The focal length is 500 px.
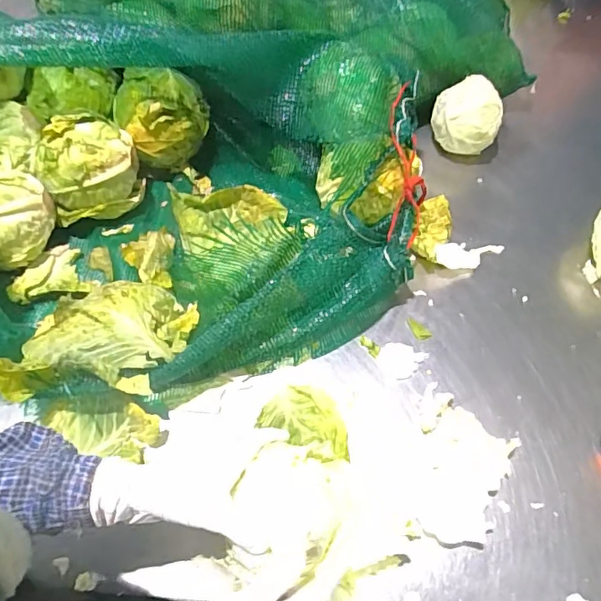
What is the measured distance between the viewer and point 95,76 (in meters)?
0.72

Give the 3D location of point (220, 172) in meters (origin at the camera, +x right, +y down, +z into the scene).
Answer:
(-0.123, -0.197, 0.771)

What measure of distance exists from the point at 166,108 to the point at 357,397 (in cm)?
46.5

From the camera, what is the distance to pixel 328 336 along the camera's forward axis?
0.65 m

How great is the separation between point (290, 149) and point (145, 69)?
239 millimetres

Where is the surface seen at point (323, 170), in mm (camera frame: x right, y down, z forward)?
(32, -182, 701)

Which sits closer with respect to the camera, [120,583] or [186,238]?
[120,583]

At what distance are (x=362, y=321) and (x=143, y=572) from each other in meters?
0.39

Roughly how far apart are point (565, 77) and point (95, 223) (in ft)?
3.16

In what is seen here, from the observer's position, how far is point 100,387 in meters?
0.55

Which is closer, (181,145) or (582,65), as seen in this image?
(181,145)

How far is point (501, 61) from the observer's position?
30.53 inches

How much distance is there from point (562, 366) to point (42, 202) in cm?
70.8

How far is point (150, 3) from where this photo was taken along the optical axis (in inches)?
27.93

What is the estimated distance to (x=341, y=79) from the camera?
2.118 ft

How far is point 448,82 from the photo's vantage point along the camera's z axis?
78.2cm

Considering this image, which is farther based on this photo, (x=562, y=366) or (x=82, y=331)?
(x=562, y=366)

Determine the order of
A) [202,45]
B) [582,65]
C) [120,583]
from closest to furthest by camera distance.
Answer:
[120,583] → [202,45] → [582,65]

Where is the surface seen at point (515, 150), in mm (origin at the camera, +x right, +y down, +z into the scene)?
(355, -248, 826)

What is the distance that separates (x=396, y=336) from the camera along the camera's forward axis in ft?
2.16

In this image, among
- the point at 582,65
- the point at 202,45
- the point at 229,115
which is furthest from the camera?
the point at 582,65

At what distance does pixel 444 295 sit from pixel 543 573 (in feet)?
1.13

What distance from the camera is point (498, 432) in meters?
0.59
